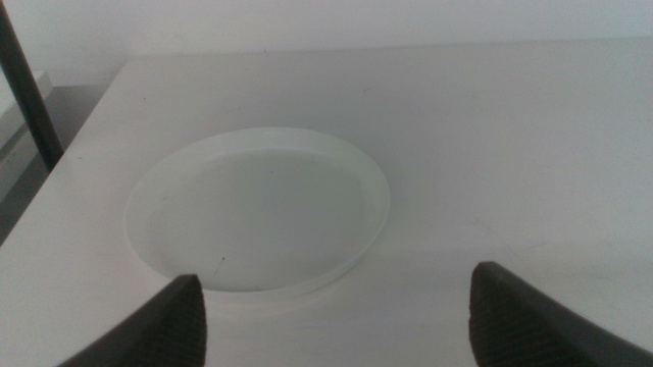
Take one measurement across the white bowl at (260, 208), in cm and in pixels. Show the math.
Actual size ≈ 18.5 cm
Opposite edges: (130, 196), (385, 223)
Apparent size = √((385 - 130)² + (223 - 196)²) = 256 px
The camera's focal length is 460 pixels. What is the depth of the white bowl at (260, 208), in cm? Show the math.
Depth = focal length · actual size / apparent size = 460 · 18.5 / 256 = 33.2 cm
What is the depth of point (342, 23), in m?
0.585
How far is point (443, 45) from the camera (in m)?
0.616
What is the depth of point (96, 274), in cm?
30.1
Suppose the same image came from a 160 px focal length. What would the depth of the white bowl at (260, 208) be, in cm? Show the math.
Depth = focal length · actual size / apparent size = 160 · 18.5 / 256 = 11.6 cm
